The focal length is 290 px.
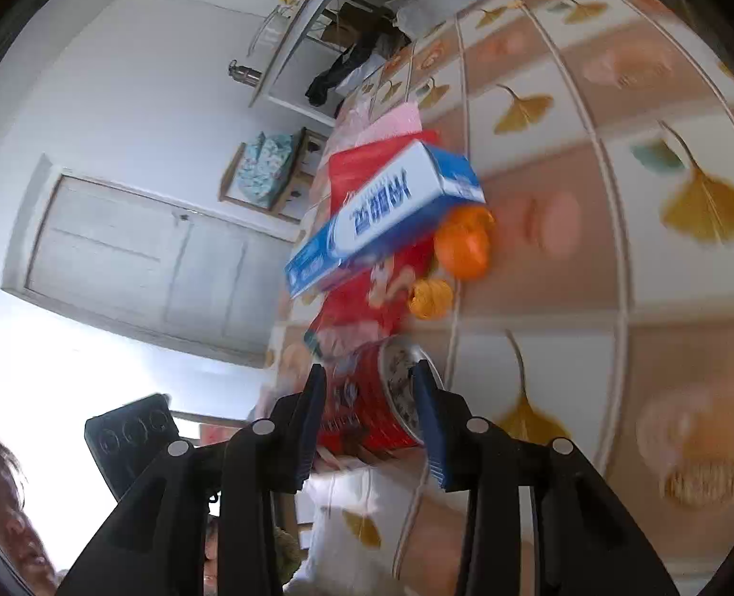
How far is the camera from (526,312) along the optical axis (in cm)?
12.1

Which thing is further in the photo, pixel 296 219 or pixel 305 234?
pixel 296 219

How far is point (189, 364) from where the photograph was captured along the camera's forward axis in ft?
4.54

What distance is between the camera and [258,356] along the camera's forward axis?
1724mm

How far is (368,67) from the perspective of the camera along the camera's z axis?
0.90 m

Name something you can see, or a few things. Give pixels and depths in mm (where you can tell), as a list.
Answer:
- red printed can (365, 410): 128 mm
- leaf-patterned tablecloth (584, 200): 102 mm
- blue toothpaste box (383, 219): 177 mm
- person (13, 534)
- red carton (370, 294)

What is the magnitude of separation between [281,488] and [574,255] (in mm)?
141

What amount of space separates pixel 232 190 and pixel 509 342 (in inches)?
61.30

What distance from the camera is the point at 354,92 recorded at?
1.628 ft

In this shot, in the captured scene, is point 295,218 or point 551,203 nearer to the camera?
point 551,203

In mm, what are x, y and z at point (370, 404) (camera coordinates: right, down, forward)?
(1, 49, 127)

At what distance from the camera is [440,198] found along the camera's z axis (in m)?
0.15

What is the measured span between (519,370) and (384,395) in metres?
0.06

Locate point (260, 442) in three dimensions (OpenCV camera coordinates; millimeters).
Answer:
(-30, 40, 70)

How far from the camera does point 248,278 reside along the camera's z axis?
1.71m

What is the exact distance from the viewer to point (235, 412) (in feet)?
4.98

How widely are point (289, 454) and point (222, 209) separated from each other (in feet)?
5.72

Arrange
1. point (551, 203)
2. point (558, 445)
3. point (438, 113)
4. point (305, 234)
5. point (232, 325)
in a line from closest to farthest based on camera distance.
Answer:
point (558, 445) < point (551, 203) < point (438, 113) < point (305, 234) < point (232, 325)
